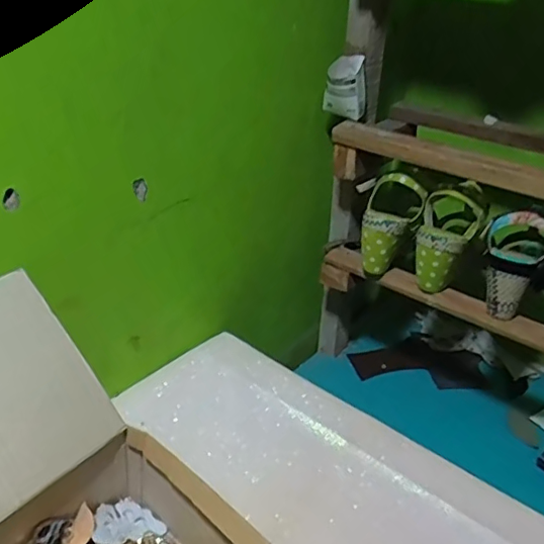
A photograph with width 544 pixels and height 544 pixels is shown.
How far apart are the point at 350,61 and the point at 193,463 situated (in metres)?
0.57

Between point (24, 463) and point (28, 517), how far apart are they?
0.06 meters

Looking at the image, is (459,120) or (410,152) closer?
(410,152)

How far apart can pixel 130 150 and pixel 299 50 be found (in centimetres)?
28.7

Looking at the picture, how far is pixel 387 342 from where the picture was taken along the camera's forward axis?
1.13m

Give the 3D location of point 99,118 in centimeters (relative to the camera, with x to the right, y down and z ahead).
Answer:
(-17.9, -15.9, 60.1)

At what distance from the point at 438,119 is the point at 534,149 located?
18.2 centimetres

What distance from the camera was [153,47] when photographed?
610mm

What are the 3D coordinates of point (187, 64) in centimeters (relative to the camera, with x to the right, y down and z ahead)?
(-9.5, -23.4, 65.1)

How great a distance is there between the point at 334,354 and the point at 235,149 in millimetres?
442

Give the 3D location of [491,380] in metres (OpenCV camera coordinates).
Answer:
(0.386, 0.191, 1.012)

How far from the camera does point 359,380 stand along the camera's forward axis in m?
1.00

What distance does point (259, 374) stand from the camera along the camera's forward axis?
77.7cm

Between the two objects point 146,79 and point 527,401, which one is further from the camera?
point 527,401

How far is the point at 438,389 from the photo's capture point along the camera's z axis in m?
0.98

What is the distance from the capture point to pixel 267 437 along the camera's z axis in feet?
2.26

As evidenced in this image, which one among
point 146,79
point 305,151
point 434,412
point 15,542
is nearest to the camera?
point 15,542

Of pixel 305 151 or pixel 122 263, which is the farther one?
pixel 305 151

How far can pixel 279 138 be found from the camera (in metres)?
0.81

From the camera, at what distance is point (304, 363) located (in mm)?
1052

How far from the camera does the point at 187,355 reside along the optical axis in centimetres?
81.1

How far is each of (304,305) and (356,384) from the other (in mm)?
165

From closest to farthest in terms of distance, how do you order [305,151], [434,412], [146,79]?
[146,79] < [305,151] < [434,412]
